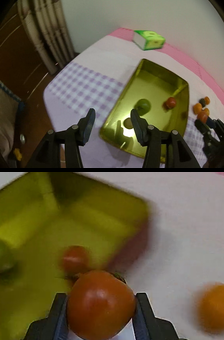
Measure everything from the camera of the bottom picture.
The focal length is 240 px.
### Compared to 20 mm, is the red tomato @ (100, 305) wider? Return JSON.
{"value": true}

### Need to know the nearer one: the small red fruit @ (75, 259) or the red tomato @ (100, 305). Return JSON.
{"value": "red tomato"}

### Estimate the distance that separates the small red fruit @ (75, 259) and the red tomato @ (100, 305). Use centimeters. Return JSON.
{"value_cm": 11}

